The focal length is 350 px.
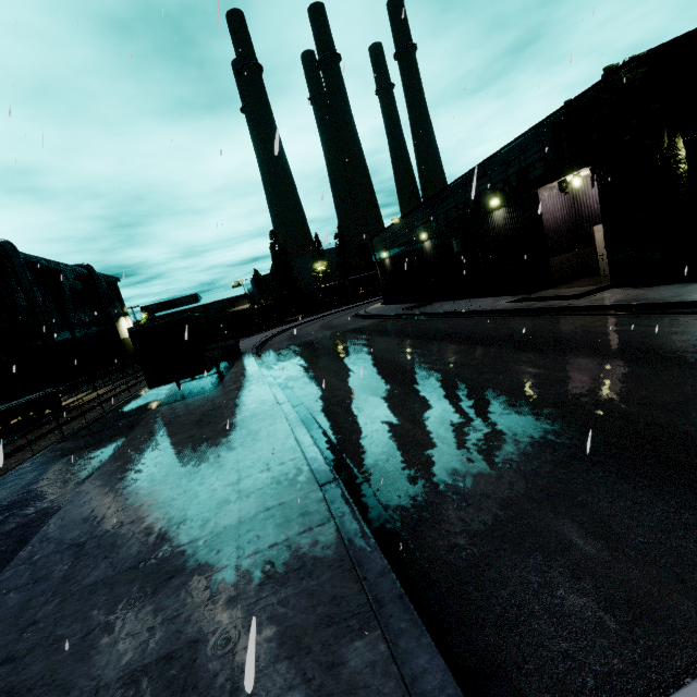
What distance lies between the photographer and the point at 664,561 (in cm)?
318

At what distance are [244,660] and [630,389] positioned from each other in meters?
7.31

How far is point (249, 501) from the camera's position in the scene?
18.4ft

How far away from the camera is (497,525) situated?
4.12 m

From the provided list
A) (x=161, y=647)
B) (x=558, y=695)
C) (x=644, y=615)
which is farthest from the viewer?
(x=161, y=647)

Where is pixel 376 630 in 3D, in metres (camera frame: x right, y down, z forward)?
(0.24, 2.41, 2.99)

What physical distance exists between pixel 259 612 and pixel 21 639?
9.73ft

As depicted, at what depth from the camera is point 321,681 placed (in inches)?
106

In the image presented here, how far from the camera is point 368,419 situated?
8.41 meters

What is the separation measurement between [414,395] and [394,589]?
6.13 meters

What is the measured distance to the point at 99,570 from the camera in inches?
192

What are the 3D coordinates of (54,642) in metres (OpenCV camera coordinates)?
(-3.20, 3.20, 3.80)

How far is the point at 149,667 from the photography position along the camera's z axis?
10.5 feet

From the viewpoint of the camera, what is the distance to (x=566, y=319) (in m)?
12.9

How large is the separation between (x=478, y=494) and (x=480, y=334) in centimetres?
1039

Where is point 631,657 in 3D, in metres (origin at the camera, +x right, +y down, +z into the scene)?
(2.07, 2.27, 2.56)

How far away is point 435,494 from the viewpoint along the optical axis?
497 centimetres

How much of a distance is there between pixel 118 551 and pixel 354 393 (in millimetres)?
6873

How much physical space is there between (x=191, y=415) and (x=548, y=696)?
12.3m

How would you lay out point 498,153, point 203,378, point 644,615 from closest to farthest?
point 644,615 → point 498,153 → point 203,378

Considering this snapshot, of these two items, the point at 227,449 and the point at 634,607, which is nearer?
the point at 634,607

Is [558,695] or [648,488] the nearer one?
[558,695]

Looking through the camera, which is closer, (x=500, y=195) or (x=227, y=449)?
(x=227, y=449)
